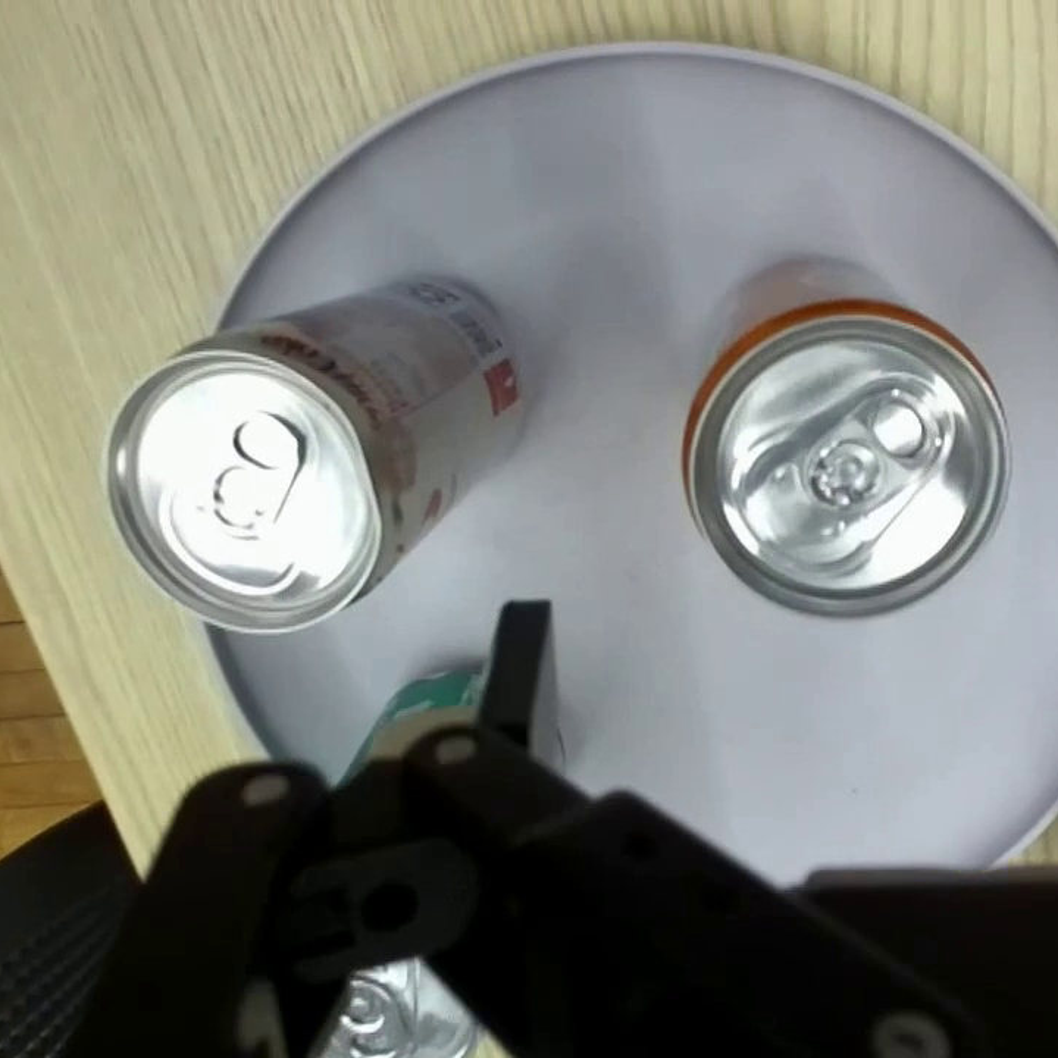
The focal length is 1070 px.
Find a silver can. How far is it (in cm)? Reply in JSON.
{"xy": [321, 423], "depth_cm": 19.1}
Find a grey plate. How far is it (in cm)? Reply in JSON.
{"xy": [614, 171], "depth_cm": 27.0}
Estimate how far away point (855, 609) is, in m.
0.19
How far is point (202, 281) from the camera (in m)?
0.30
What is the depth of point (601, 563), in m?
0.30
